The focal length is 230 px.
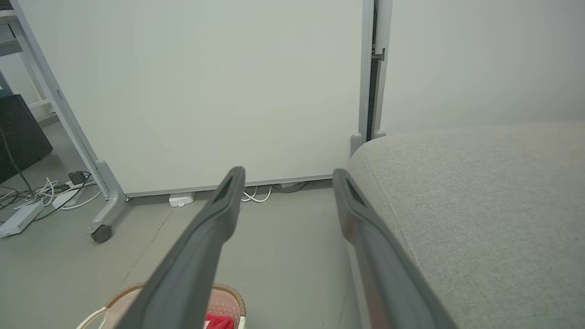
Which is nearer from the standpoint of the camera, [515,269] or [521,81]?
[515,269]

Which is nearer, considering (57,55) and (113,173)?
(57,55)

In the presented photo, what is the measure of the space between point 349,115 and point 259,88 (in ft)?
1.005

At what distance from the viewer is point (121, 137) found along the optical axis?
30.58 inches

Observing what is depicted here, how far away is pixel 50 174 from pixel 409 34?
2.030 meters

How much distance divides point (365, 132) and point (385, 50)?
0.858ft

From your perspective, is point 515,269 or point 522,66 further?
point 522,66

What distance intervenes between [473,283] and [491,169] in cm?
19.8

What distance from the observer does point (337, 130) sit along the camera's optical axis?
2.523 feet

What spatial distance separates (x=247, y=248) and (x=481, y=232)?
1.995 feet

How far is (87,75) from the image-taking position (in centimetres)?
66.9

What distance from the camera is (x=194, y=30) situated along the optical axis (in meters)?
0.614

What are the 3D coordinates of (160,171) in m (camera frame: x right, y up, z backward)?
(-0.499, -0.034, -0.849)

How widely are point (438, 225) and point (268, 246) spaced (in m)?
0.536

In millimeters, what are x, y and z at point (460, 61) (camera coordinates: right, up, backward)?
(511, 302, -649)

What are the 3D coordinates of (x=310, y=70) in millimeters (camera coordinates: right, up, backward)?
(60, 276, -670)

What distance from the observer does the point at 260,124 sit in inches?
29.76

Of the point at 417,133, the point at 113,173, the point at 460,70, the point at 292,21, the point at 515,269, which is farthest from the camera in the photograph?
the point at 113,173

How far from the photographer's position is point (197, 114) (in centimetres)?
73.6

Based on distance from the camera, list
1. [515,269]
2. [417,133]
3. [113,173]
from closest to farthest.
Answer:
[515,269] < [417,133] < [113,173]

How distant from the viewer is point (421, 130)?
0.767 meters

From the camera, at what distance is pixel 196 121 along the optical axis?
0.750m

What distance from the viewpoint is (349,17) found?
1.969 ft
